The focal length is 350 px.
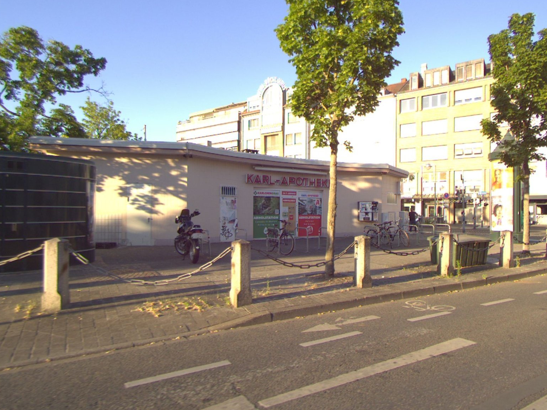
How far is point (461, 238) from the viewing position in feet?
32.0

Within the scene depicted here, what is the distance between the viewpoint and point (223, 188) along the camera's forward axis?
15866mm

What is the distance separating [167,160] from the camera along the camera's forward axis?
1424cm

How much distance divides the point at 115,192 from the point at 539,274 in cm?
1423

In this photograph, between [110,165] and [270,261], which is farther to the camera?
[110,165]

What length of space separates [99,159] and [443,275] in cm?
1270

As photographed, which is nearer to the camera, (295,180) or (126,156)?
(126,156)

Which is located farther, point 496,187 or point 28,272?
point 496,187

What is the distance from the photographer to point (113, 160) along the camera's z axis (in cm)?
1394

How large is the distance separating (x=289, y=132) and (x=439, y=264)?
160 feet

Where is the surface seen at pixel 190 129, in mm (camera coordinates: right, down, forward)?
(-16198, -14300, 68928)

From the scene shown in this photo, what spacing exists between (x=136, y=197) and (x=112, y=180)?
1.08m

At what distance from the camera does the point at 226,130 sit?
208ft

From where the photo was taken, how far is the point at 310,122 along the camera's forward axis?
25.1ft

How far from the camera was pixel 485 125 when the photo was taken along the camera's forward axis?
525 inches

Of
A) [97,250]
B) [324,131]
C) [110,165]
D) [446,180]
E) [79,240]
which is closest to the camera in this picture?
[324,131]

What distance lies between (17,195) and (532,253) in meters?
15.2

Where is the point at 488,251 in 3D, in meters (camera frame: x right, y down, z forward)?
(7.50, 1.54, 11.98)

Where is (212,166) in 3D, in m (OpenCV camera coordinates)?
(-2.69, -1.63, 15.48)

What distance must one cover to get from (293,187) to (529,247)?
10480 millimetres

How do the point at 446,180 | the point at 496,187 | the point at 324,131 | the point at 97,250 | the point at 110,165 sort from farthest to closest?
the point at 446,180 → the point at 496,187 → the point at 110,165 → the point at 97,250 → the point at 324,131

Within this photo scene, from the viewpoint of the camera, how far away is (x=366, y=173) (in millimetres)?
19883

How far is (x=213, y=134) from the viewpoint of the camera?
6525 cm
